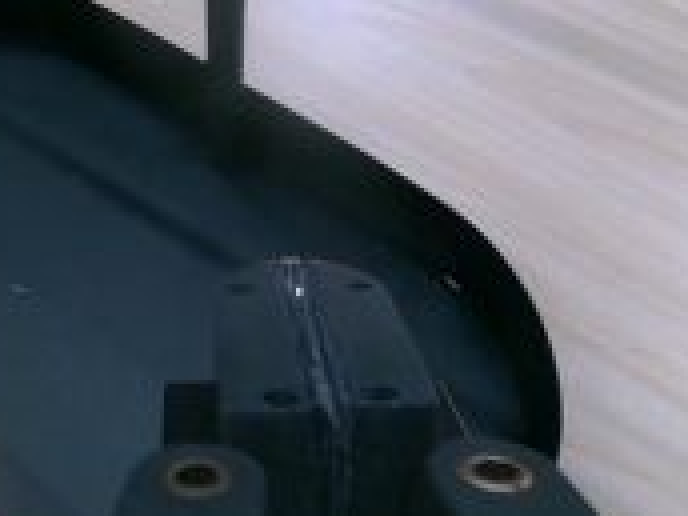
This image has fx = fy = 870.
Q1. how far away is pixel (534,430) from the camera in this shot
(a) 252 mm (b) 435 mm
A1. a

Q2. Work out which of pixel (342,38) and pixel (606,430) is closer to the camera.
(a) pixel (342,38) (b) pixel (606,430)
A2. b

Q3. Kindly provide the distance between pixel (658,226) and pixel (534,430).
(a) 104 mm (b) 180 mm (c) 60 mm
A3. a

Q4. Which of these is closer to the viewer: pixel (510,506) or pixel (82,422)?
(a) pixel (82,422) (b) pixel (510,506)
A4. b

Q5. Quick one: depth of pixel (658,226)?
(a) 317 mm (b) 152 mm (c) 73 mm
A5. a

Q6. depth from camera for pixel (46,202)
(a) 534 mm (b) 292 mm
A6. b

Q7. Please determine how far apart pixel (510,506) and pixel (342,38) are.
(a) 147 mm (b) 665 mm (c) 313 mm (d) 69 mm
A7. c

